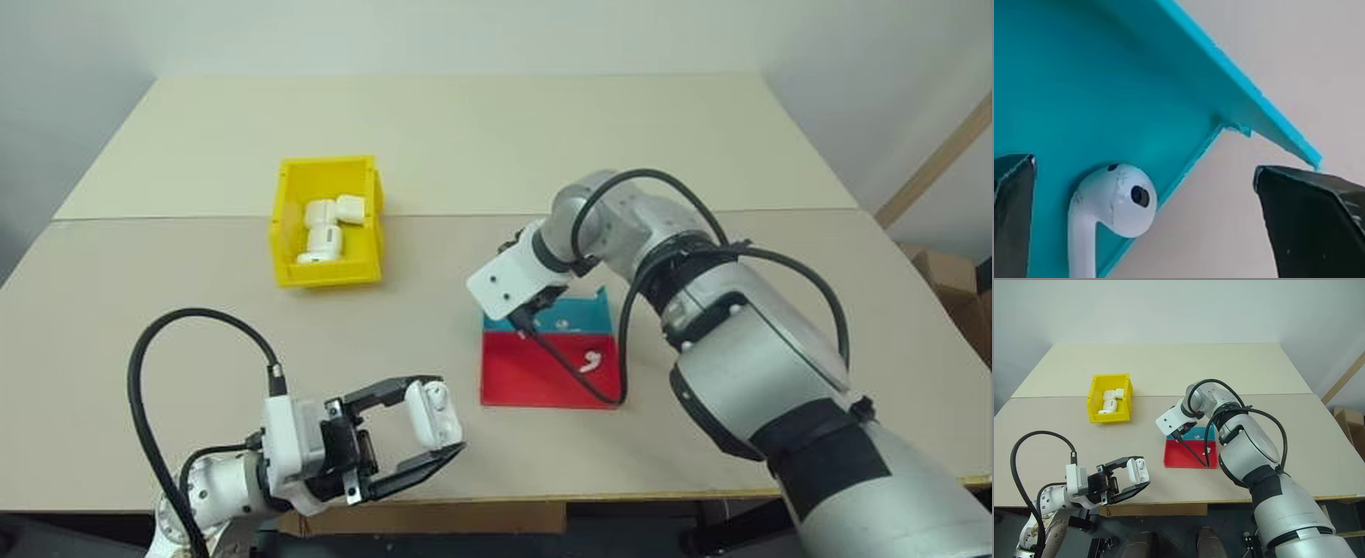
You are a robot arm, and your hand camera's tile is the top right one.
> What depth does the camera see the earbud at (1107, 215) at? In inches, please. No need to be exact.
approximately 4 in
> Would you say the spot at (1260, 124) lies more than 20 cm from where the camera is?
no
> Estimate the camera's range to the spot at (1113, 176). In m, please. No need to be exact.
approximately 0.11 m
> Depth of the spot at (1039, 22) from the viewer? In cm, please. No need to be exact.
approximately 10 cm
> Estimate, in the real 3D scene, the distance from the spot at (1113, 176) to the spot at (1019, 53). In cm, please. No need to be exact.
approximately 3 cm
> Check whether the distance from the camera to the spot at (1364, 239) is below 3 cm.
no
